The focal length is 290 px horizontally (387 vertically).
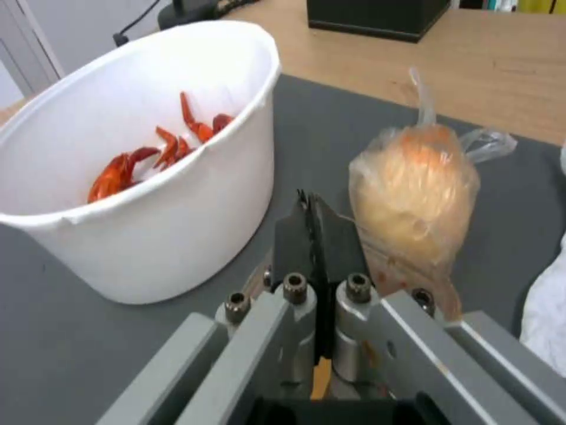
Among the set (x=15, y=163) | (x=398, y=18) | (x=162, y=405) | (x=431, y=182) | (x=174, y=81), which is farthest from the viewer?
(x=398, y=18)

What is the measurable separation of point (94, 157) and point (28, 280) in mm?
103

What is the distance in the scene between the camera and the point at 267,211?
0.874ft

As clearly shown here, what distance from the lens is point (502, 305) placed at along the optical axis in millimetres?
177

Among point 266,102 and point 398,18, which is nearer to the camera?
point 266,102

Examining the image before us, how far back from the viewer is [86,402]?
191 mm

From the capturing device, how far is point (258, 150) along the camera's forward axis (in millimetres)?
212

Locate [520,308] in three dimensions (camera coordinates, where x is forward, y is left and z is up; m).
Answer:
(0.174, -0.145, -0.045)

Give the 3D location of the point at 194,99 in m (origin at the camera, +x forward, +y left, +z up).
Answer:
(0.336, 0.105, 0.098)

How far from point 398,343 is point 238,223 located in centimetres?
16.3

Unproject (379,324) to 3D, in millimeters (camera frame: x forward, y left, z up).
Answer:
(79, -27, -24)

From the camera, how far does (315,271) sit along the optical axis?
0.334 feet

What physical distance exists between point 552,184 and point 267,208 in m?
0.230

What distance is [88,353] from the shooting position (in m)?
0.209

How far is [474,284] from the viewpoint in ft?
0.613

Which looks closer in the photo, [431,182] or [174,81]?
[431,182]

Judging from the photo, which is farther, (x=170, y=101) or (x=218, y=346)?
(x=170, y=101)

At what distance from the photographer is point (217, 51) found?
306mm

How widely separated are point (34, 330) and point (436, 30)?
0.546 metres

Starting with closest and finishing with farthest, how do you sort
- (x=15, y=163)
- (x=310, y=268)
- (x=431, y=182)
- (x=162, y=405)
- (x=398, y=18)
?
(x=162, y=405), (x=310, y=268), (x=431, y=182), (x=15, y=163), (x=398, y=18)

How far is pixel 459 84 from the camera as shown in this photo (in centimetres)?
33.3

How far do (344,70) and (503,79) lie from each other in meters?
0.187

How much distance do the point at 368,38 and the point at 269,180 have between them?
306 millimetres
